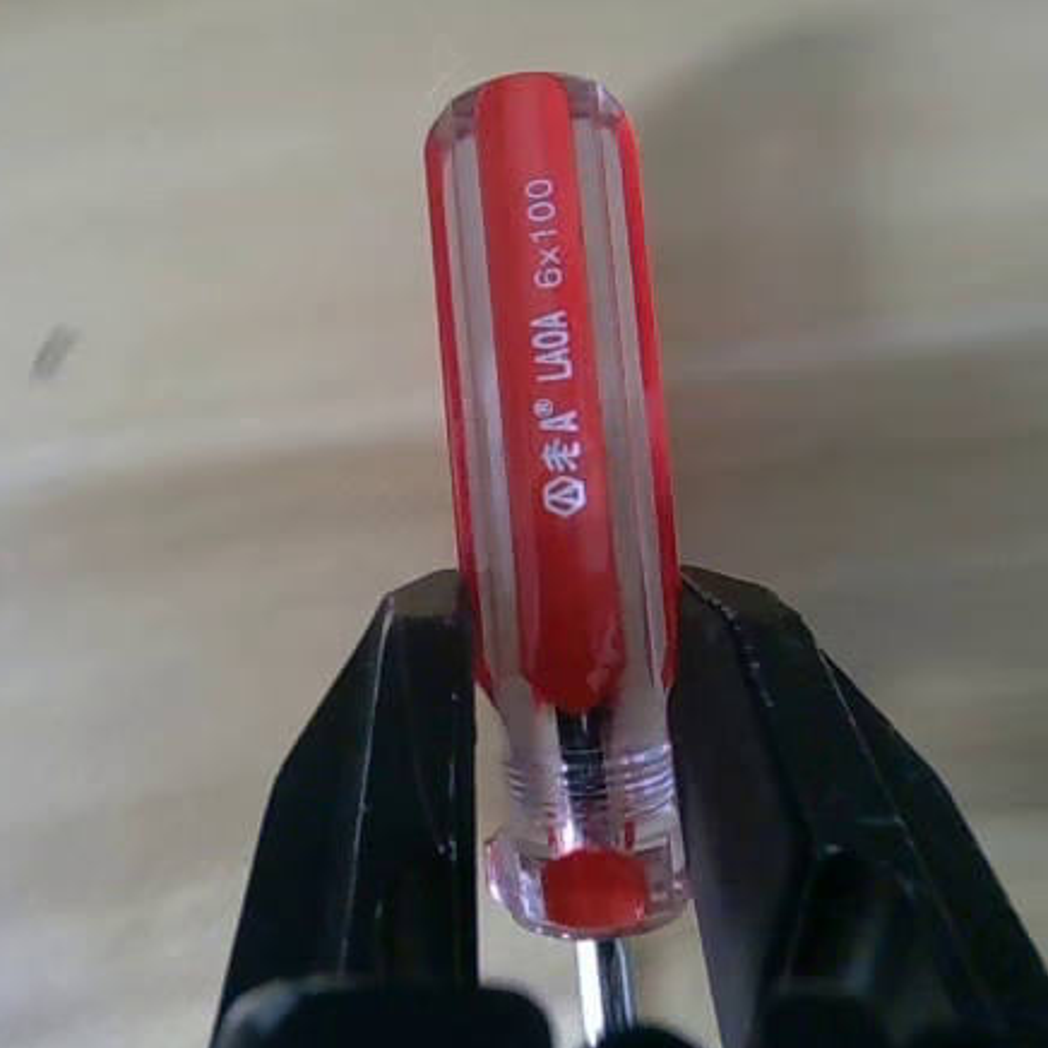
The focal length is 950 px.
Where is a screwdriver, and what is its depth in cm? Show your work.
Location: (546, 320)
Edges: (459, 566), (674, 547)
Apparent size = √((674 − 459)² + (566 − 547)²) = 216 px
True size ≈ 2.2 cm
Depth = focal length × true size / apparent size = 950 × 2.2 / 216 = 9.7 cm
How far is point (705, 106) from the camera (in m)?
0.12
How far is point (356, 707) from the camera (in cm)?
7.8
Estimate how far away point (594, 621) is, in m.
0.09
